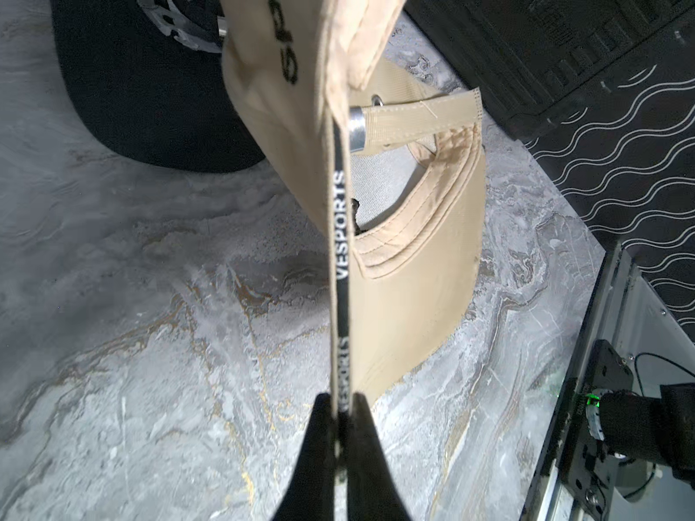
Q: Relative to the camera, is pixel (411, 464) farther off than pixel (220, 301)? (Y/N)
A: Y.
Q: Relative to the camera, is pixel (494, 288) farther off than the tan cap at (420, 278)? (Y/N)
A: Y.
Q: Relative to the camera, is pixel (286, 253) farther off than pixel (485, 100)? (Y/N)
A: N.
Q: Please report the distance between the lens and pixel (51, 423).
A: 183 millimeters.
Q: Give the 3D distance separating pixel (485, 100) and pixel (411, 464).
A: 468 millimeters.
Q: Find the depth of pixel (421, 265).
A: 206 millimeters.
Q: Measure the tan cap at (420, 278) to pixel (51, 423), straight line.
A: 250 millimeters.
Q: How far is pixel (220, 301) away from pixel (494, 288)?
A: 317 millimeters.
